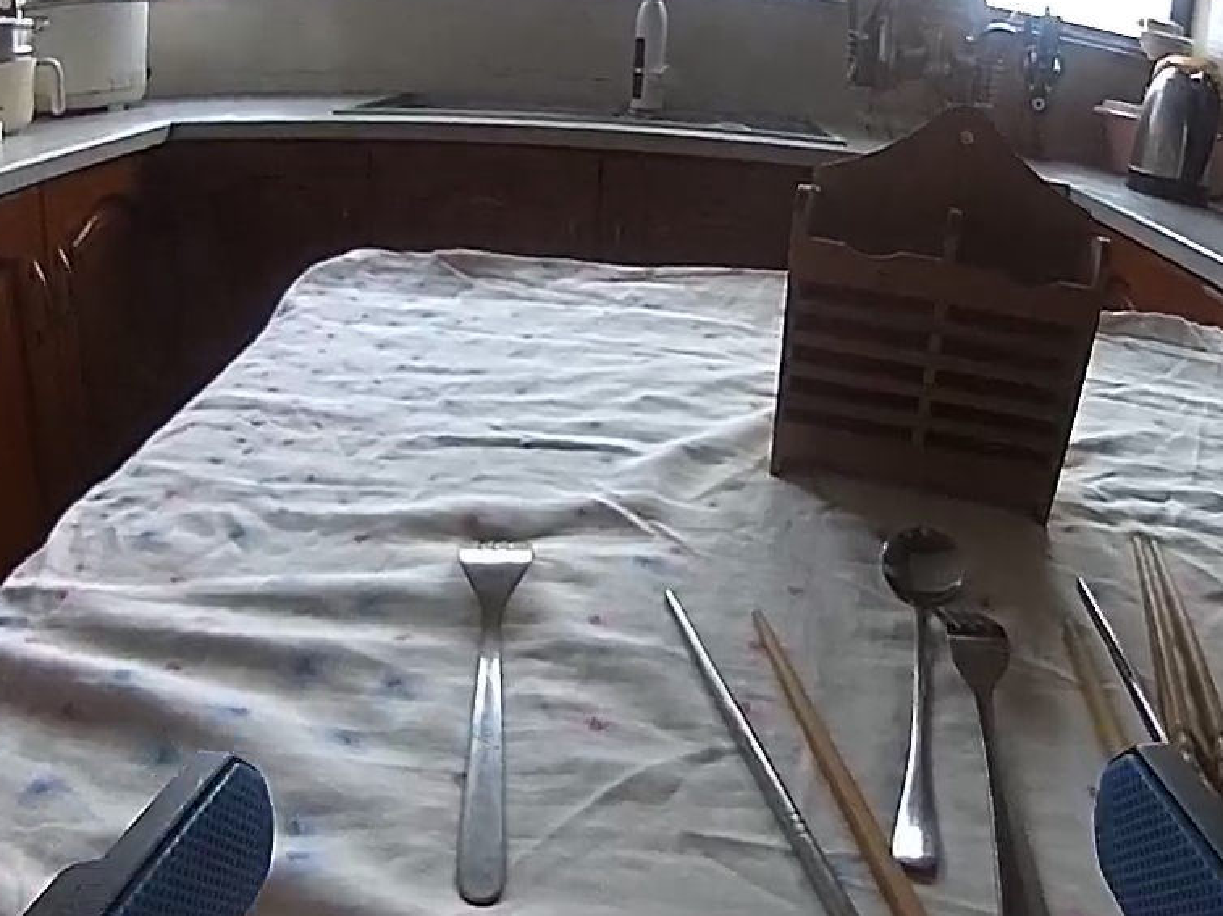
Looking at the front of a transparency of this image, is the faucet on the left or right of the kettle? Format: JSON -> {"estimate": "left"}
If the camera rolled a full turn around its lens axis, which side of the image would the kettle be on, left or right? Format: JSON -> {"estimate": "right"}
